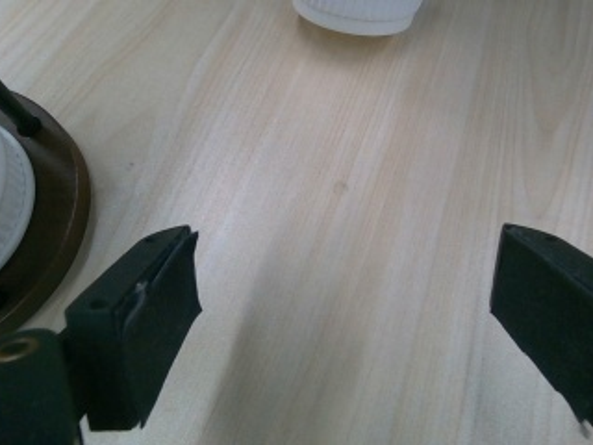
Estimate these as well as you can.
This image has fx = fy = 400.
1. What's the camera's distance to the spot at column 175, row 310, in inches?
3.3 inches
2. Tell me the distance from the camera to the spot at column 449, row 364. I need it in inches.
5.5 inches
3. What's the z-distance of the spot at column 93, row 406 from the camera, in inches?
2.6 inches
4. In this picture, how far from the camera is the spot at column 434, row 266, in inches?
6.0 inches
5. Distance of the spot at column 278, row 394 from the lens, in inches?
5.3 inches
